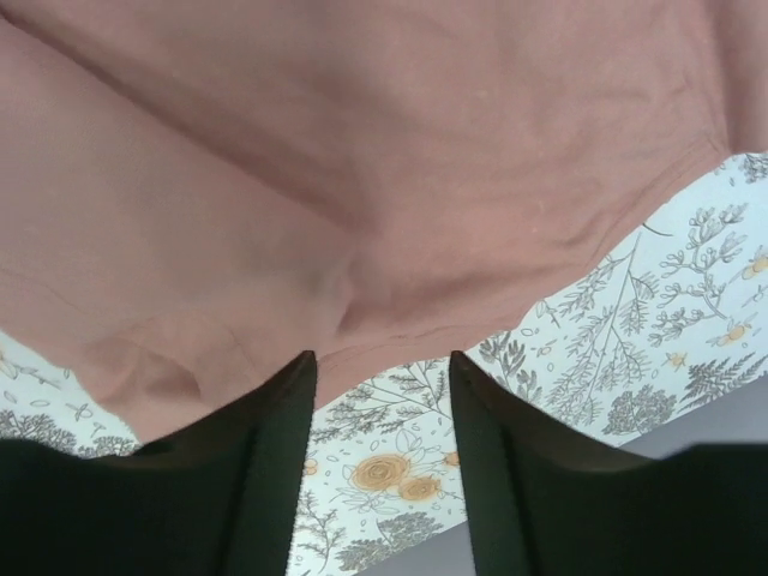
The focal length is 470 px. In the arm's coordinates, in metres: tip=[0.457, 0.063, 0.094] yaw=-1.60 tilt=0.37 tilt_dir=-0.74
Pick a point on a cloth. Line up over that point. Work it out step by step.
Cloth: pixel (244, 185)
Where the gripper would land: (340, 242)
Offset right in the picture ≈ -0.037 m
Offset up in the picture ≈ 0.030 m
Picture right, in the arm's axes = (cos(yaw), sin(yaw)) = (cos(-1.60), sin(-1.60)) = (-0.029, -1.000)
Picture up, in the arm's axes = (-sin(yaw), cos(yaw)) = (1.000, -0.029)
Move = offset right · picture right + offset up · picture up = -0.037 · (-0.029, -1.000) + 0.030 · (1.000, -0.029) = (0.031, 0.036) m
Target = tip + move = (0.457, 0.063) + (0.031, 0.036) = (0.488, 0.099) m
Length of the move = √(0.031² + 0.036²) = 0.048 m
Lined up before the move (within 0.02 m)? 0.048 ≥ 0.02, so no
